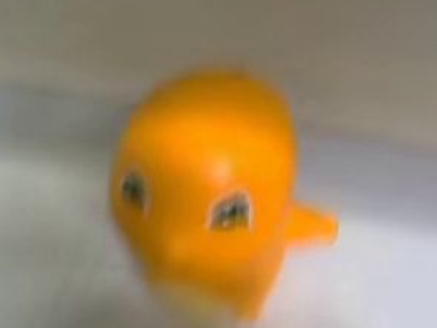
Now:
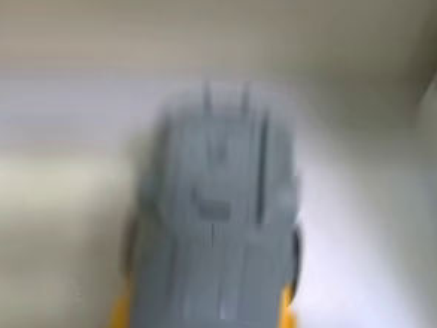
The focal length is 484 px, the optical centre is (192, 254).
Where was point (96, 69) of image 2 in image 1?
out of view
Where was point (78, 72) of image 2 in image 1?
out of view
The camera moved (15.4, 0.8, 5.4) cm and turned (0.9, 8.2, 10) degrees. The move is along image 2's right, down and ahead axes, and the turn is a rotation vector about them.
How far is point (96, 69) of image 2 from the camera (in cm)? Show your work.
In image 1: out of view, so can't triangulate
Estimated depth ≈ 25.9 cm
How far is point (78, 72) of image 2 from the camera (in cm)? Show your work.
In image 1: out of view, so can't triangulate
Estimated depth ≈ 26.0 cm
